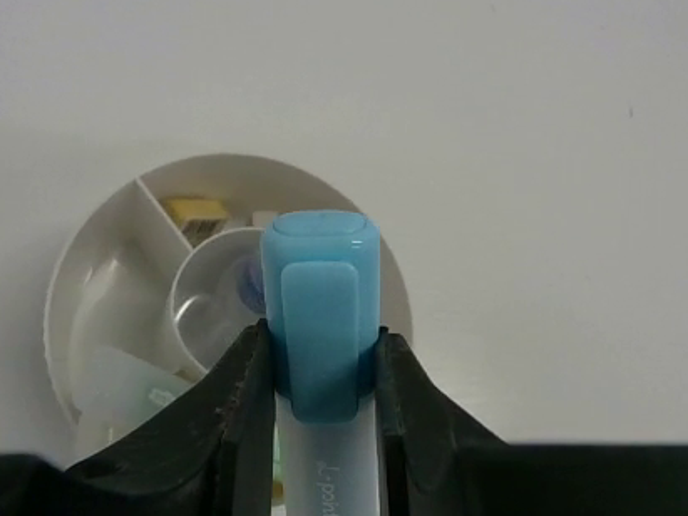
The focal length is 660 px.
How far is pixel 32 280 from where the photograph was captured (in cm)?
33.0

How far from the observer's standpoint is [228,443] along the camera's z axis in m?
0.085

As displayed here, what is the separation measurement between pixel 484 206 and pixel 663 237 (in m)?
0.151

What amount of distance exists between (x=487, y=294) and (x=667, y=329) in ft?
0.472

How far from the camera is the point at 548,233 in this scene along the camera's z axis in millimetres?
444

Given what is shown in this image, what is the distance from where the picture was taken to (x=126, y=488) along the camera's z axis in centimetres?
6.3

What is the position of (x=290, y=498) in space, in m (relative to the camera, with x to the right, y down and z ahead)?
(-0.014, 0.061, 0.167)

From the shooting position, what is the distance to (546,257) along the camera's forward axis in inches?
17.22

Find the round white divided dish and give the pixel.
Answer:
[86, 283]

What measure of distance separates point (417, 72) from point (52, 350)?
0.301 m

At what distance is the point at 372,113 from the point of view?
0.428m

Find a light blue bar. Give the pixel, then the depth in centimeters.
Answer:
(317, 304), 13.1 centimeters

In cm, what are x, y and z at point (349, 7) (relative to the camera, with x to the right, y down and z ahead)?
(0.4, -17.1, 44.8)

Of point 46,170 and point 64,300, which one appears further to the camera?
point 46,170

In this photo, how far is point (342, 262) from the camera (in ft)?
0.423

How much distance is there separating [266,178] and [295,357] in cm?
17.4

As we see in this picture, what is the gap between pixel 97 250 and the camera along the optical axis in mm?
289

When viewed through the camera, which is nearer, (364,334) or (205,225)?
(364,334)

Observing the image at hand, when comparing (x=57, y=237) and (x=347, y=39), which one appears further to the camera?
(x=347, y=39)
